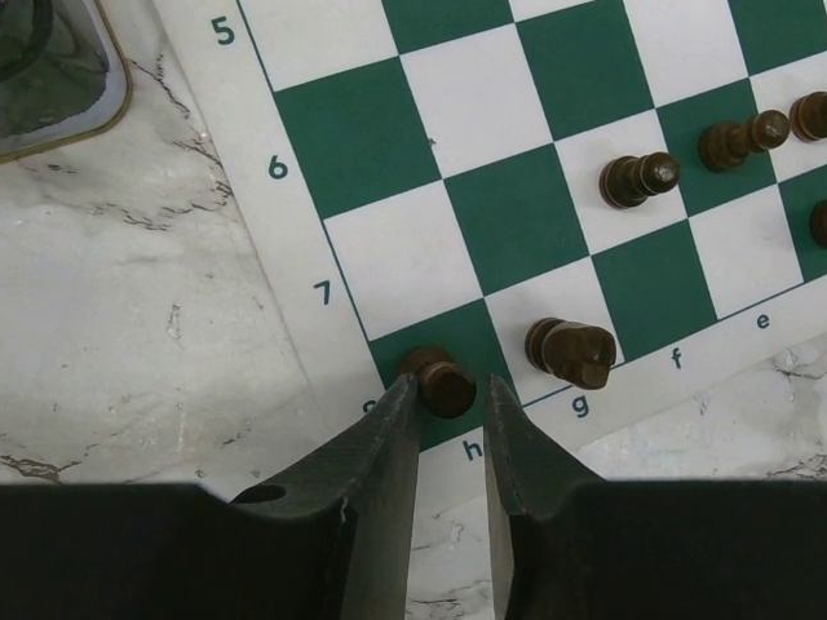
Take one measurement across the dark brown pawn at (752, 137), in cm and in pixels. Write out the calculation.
Physical size ≈ 2.8 cm
Edges: (699, 155), (789, 125)
Size in the image = √((789 − 699)² + (155 − 125)²) = 95 px
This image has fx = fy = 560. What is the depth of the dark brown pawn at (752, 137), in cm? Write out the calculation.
Depth = focal length × physical size ÷ size in the image = 560 × 2.8 ÷ 95 = 16.5 cm
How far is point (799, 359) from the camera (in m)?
0.20
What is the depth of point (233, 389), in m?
0.16
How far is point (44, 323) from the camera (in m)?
0.14
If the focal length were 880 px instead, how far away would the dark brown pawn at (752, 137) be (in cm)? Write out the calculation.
Depth = focal length × physical size ÷ size in the image = 880 × 2.8 ÷ 95 = 25.9 cm
